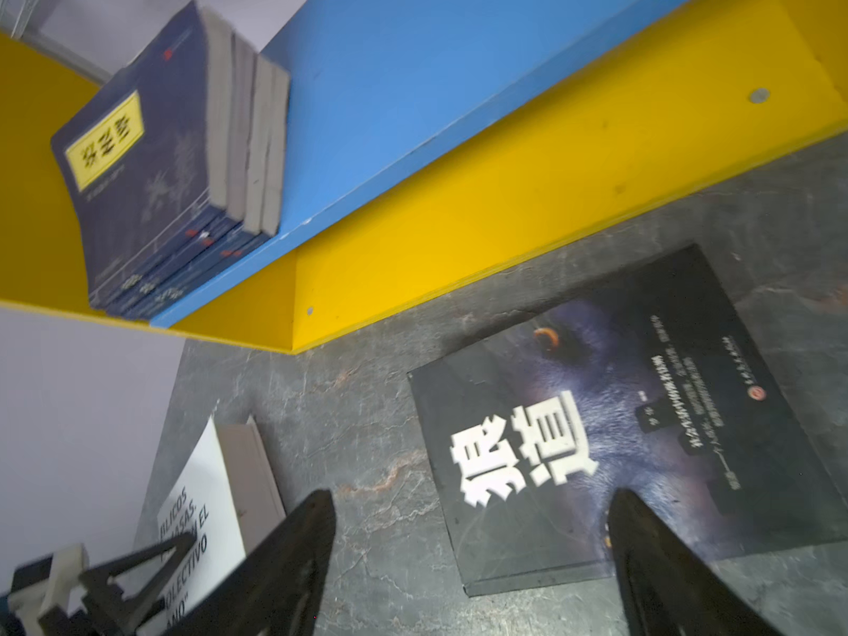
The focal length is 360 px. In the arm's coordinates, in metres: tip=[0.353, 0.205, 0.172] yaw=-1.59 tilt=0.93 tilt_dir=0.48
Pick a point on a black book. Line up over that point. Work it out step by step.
Black book: at (625, 391)
Where the gripper would land: (600, 465)
Offset right in the picture ~ 0.019 m
Offset up in the picture ~ 0.039 m
Picture right, in the arm's axes = (cos(yaw), sin(yaw)) = (cos(-1.59), sin(-1.59)) = (-0.019, -1.000)
Picture up, in the arm's axes = (-sin(yaw), cos(yaw)) = (1.000, -0.019)
Move = offset right * picture right + offset up * picture up = 0.019 * (-0.019, -1.000) + 0.039 * (1.000, -0.019) = (0.039, -0.020) m
Target = tip + move = (0.353, 0.205) + (0.039, -0.020) = (0.392, 0.185) m
Distance to move = sqrt(0.039**2 + (-0.020)**2) = 0.044 m
Lined up before the move (within 0.02 m)? 0.044 >= 0.02, so no
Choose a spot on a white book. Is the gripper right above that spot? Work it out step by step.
White book: at (222, 502)
Where the gripper would land: (600, 465)
Offset right in the picture ~ -0.357 m
Offset up in the picture ~ -0.043 m
Picture right, in the arm's axes = (cos(yaw), sin(yaw)) = (cos(-1.59), sin(-1.59)) = (-0.019, -1.000)
Picture up, in the arm's axes = (-sin(yaw), cos(yaw)) = (1.000, -0.019)
Move = offset right * picture right + offset up * picture up = -0.357 * (-0.019, -1.000) + (-0.043) * (1.000, -0.019) = (-0.036, 0.358) m
Target = tip + move = (0.353, 0.205) + (-0.036, 0.358) = (0.317, 0.563) m
Distance to move = sqrt((-0.036)**2 + 0.358**2) = 0.360 m
Lined up (within 0.02 m)? 0.360 >= 0.02, so no
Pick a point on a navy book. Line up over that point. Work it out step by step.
Navy book: at (134, 149)
Where the gripper would land: (600, 465)
Offset right in the picture ~ -0.245 m
Offset up in the picture ~ 0.191 m
Picture right, in the arm's axes = (cos(yaw), sin(yaw)) = (cos(-1.59), sin(-1.59)) = (-0.019, -1.000)
Picture up, in the arm's axes = (-sin(yaw), cos(yaw)) = (1.000, -0.019)
Move = offset right * picture right + offset up * picture up = -0.245 * (-0.019, -1.000) + 0.191 * (1.000, -0.019) = (0.196, 0.241) m
Target = tip + move = (0.353, 0.205) + (0.196, 0.241) = (0.549, 0.446) m
Distance to move = sqrt(0.196**2 + 0.241**2) = 0.311 m
Lined up before the move (within 0.02 m)? 0.311 >= 0.02, so no
